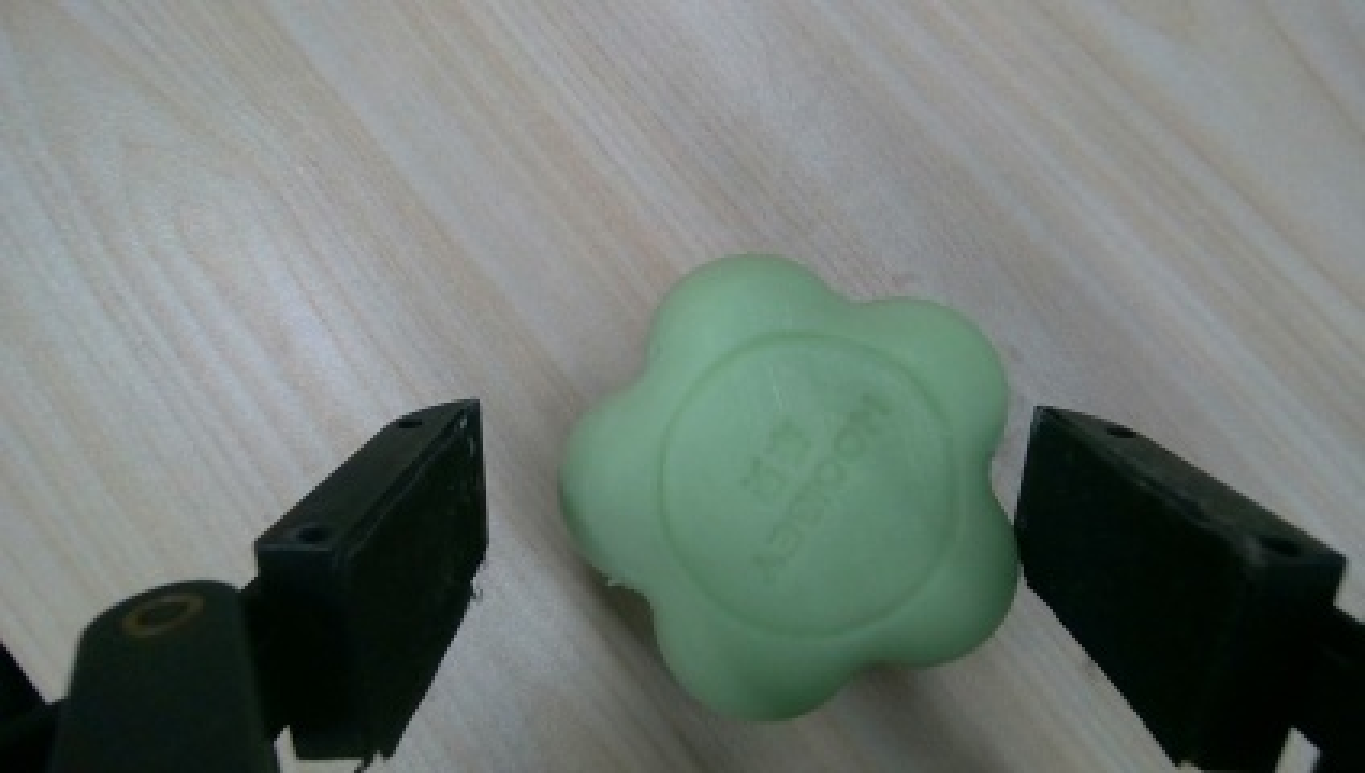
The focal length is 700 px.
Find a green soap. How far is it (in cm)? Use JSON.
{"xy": [774, 475], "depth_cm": 8.9}
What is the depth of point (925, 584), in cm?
8.8
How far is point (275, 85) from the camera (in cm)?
13.0
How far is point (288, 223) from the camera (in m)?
0.129
